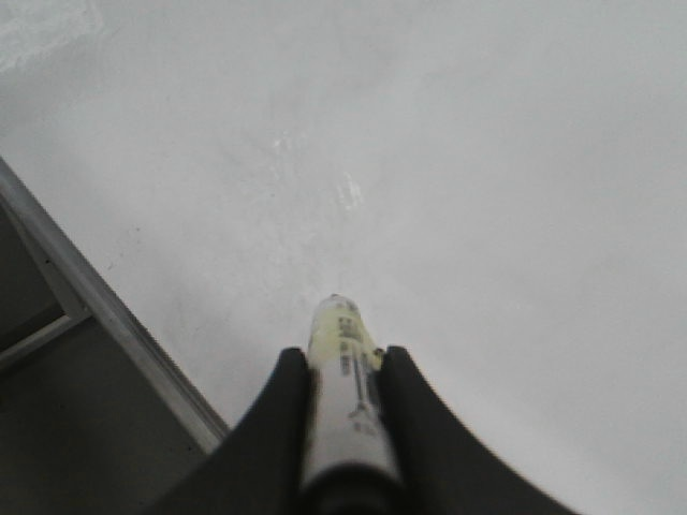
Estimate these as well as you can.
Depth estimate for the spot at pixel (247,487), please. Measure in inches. I'd estimate 2.6 inches.
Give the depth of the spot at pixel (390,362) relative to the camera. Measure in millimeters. 104 millimeters from the camera.
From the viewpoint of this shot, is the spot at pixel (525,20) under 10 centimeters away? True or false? false
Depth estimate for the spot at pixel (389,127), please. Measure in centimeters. Depth: 24.6 centimeters.
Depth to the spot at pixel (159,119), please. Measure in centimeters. 32.0 centimeters from the camera.
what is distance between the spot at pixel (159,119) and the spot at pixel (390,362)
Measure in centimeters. Estimated: 26.7 centimeters.
